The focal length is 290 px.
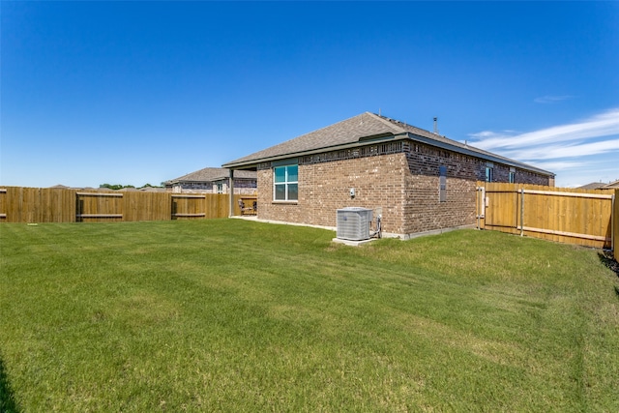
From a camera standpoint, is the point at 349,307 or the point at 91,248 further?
the point at 91,248

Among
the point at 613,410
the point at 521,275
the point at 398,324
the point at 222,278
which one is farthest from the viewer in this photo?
the point at 521,275

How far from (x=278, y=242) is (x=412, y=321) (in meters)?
6.96

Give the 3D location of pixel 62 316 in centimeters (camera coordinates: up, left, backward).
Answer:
(-134, 300, -358)

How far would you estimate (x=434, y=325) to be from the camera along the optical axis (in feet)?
11.9

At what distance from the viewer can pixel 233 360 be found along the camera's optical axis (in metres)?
2.72

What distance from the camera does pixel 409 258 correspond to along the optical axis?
7.75m

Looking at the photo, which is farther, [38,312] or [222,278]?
[222,278]

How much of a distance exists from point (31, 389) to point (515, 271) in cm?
821

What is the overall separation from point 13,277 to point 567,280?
35.2ft

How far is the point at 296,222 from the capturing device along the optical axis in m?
14.1

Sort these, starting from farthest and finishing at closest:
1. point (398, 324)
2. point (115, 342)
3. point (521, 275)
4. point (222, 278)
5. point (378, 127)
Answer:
point (378, 127), point (521, 275), point (222, 278), point (398, 324), point (115, 342)

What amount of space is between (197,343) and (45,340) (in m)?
1.51

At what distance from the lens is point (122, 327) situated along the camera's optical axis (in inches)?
131

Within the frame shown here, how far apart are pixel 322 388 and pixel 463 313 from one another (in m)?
2.68

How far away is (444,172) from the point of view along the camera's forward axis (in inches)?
466

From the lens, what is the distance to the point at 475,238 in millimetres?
10234

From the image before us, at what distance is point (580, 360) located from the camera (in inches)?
115

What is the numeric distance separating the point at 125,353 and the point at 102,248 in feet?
22.5

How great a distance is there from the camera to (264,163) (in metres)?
16.1

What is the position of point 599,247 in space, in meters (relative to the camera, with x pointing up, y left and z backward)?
(-1.31, -9.34, -9.49)

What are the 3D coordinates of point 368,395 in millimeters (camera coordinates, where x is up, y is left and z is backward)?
(-1462, -453, -2281)

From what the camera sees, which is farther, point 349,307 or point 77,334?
point 349,307
